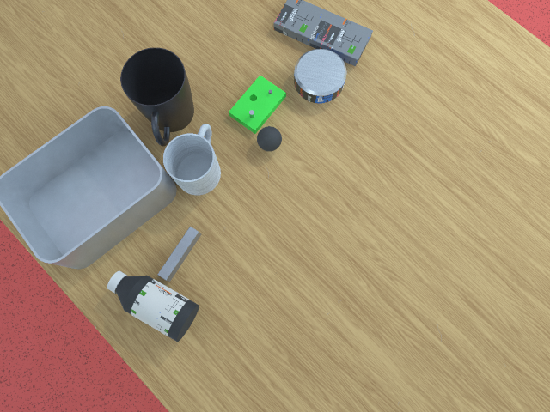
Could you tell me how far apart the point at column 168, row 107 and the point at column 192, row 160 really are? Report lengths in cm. approximately 10.6 centimetres
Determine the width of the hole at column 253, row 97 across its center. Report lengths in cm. approximately 1.2 centimetres
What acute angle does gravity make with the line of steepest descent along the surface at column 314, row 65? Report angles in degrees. approximately 90 deg
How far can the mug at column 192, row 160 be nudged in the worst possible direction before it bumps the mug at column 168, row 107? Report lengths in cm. approximately 1.5 centimetres
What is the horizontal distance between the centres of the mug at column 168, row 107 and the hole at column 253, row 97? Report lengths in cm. approximately 13.8 centimetres
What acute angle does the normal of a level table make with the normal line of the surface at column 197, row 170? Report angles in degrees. approximately 0 deg
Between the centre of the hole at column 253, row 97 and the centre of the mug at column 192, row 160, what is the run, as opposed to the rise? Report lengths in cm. approximately 15.3 centimetres
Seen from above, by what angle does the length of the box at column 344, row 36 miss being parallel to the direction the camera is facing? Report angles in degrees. approximately 60 deg
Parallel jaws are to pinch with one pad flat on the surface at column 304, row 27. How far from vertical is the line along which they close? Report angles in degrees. approximately 0 deg
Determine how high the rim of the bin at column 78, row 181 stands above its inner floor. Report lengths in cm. approximately 8.3 centimetres
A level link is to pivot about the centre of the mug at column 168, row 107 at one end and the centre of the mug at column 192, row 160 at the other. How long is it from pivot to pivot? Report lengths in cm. approximately 11.9 centimetres
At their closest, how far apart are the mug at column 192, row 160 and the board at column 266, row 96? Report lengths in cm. approximately 5.0 centimetres
